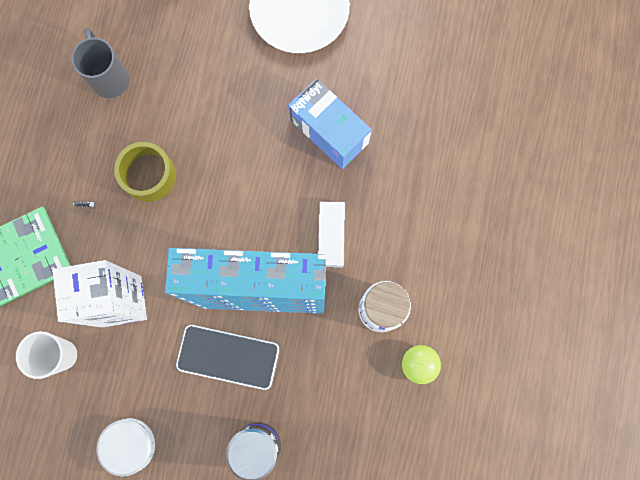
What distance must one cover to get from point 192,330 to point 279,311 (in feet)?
0.478

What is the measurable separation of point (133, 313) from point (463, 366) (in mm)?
534

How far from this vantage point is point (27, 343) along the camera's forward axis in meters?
1.051

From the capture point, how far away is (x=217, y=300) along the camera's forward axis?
947 mm

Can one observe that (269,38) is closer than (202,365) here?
No

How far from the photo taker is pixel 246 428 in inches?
40.03

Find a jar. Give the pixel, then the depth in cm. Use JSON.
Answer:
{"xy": [384, 306], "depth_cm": 101.8}

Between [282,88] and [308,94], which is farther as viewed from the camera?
[282,88]

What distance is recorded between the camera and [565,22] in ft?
4.007

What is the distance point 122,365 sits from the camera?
3.685 feet

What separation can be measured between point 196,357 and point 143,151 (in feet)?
1.176

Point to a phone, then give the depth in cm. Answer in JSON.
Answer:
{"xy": [228, 357], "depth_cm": 111.7}

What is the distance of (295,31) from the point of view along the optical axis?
1216 millimetres

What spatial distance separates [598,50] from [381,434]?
766mm

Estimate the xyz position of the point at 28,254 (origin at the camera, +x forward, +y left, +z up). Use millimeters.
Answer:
(1145, 487, -24)

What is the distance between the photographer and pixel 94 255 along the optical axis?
1154 mm

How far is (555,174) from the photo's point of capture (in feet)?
3.853

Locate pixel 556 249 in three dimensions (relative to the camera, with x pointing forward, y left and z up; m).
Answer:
(1.152, -0.398, -0.016)
